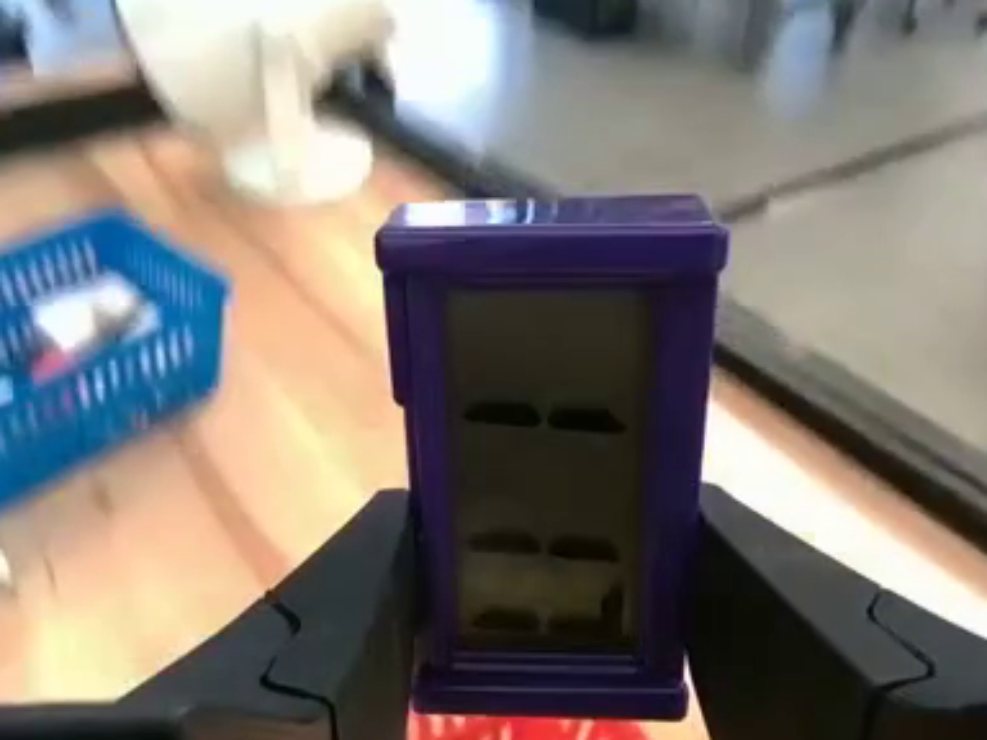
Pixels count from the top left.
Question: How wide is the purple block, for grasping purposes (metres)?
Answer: ~0.033 m

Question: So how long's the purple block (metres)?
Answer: ~0.062 m

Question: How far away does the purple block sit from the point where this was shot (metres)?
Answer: ~0.095 m

